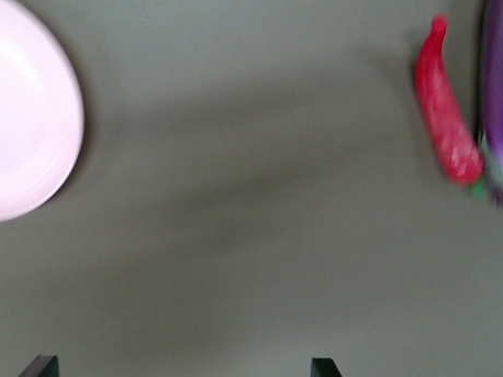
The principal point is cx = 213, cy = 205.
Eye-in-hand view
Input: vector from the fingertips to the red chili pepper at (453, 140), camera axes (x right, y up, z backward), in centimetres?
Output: (22.3, 12.1, -21.1)
